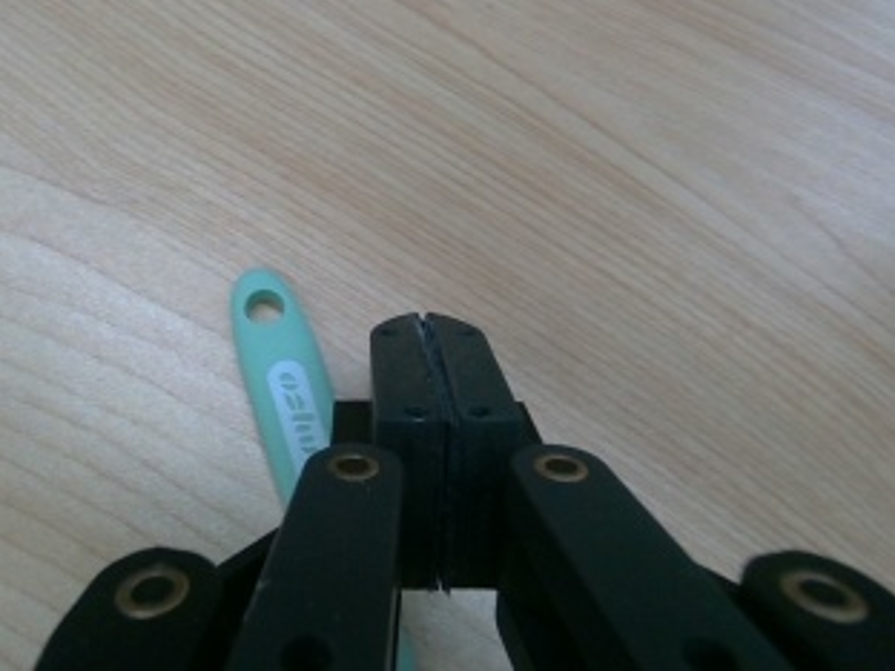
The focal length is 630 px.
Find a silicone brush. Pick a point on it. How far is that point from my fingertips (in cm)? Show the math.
Where the fingertips would meet: at (418, 363), depth: about 11.2 cm
Silicone brush: at (288, 382), depth: about 11.9 cm
Ahead = object depth - fingertip depth = 11.9 - 11.2 = 0.7 cm
Right of the fingertips: about -2.4 cm
Down from the fingertips: about 0.4 cm
Straight-line distance = sqrt(ahead^2 + right^2 + down^2) = sqrt(0.7^2 + (-2.4)^2 + 0.4^2) = 2.5 cm
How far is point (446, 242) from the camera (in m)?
0.14
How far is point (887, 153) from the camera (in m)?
0.16
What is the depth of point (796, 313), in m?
0.14
